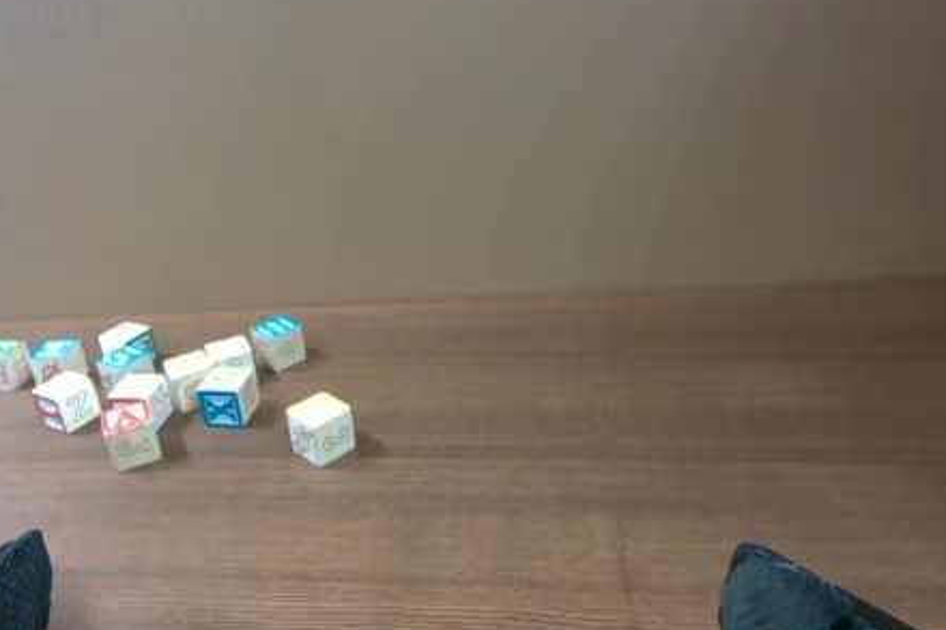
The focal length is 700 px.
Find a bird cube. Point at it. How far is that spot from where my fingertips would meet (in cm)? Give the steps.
Where the fingertips would meet: pixel (385, 576), depth ≈ 9.5 cm
Bird cube: pixel (228, 390), depth ≈ 45.7 cm
Forward = object depth - fingertip depth = 45.7 - 9.5 = 36.2 cm
Right of the fingertips ≈ -10.3 cm
Down from the fingertips ≈ 1.1 cm
Total distance = √(forward² + right² + down²) = √(36.2² + (-10.3)² + 1.1²) = 37.7 cm
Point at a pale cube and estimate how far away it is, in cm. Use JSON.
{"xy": [185, 368], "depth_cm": 48.6}
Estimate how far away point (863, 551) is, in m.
0.32
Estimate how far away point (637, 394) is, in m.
0.46
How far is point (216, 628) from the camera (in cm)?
31.6
